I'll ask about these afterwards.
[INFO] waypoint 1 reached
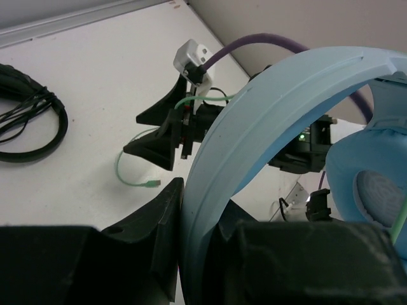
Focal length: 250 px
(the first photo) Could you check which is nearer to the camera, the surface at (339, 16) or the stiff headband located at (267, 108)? the stiff headband located at (267, 108)
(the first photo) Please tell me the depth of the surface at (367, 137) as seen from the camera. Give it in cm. roughly 16.4 centimeters
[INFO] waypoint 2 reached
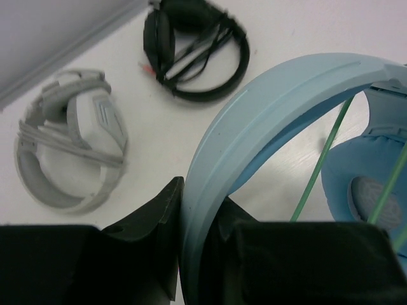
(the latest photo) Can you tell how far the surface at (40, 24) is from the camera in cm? roughly 47.1 centimeters
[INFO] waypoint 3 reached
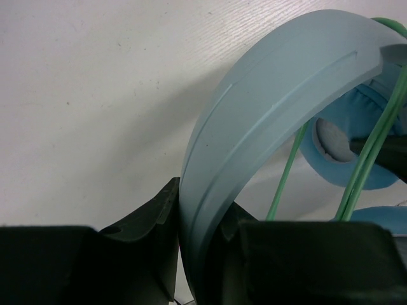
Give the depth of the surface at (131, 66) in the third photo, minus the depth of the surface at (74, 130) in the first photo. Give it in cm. -25.6 centimeters
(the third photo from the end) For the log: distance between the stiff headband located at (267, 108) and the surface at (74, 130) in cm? roughly 53.0 centimeters
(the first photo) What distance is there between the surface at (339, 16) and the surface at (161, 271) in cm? roughly 73.3 centimeters
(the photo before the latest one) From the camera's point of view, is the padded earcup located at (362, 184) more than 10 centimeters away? yep
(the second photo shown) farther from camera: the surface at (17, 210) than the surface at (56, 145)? yep
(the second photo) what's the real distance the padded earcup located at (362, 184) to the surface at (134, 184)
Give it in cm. roughly 33.8 centimeters
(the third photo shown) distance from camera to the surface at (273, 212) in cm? roughly 32.4 centimeters
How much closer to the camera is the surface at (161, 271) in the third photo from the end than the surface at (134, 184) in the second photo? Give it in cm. 35.0 centimeters
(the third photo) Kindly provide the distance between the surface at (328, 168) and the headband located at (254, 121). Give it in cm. roughly 15.1 centimeters
